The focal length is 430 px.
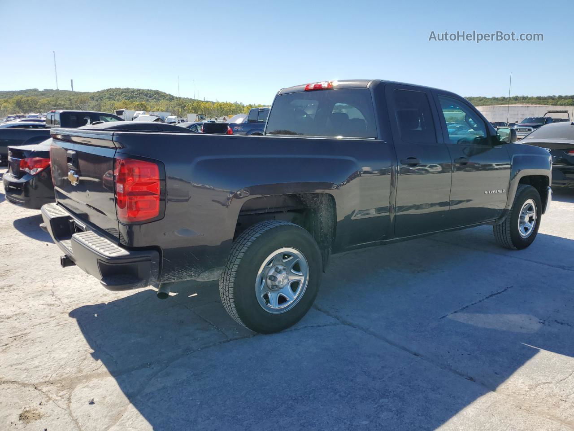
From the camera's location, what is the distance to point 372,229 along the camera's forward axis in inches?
151

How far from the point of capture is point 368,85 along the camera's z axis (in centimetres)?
403

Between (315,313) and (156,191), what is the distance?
182 centimetres

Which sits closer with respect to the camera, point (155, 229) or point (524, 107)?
point (155, 229)

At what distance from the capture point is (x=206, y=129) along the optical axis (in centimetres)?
462

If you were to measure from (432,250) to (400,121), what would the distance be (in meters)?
2.27

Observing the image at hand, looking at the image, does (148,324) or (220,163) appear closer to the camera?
(220,163)

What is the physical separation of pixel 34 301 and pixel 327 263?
267 centimetres

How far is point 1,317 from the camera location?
3574 mm

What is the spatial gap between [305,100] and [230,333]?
2.60 metres

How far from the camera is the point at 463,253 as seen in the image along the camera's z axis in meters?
5.59

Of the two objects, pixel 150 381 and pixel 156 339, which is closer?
pixel 150 381

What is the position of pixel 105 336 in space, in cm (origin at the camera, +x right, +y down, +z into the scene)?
(-139, 92, 329)

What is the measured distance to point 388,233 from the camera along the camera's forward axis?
3988mm

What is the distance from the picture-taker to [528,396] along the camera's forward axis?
8.63ft

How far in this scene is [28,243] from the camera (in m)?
5.80

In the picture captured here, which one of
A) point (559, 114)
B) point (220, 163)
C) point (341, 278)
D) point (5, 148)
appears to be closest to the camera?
point (220, 163)

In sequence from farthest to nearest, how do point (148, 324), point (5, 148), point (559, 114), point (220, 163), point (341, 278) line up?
point (559, 114) → point (5, 148) → point (341, 278) → point (148, 324) → point (220, 163)

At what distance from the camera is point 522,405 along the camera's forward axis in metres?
2.53

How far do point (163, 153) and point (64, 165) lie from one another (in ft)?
4.44

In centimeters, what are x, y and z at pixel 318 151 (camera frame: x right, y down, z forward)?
(25, -49, 335)

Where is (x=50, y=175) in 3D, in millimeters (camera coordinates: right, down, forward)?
(-3526, -592, 6406)

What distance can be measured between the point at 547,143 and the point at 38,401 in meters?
10.5
